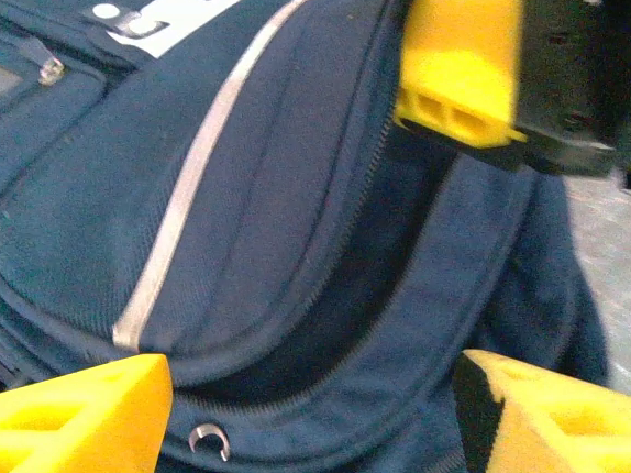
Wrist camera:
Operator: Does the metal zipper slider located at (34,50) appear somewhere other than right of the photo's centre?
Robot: yes
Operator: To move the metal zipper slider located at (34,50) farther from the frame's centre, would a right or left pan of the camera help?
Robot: right
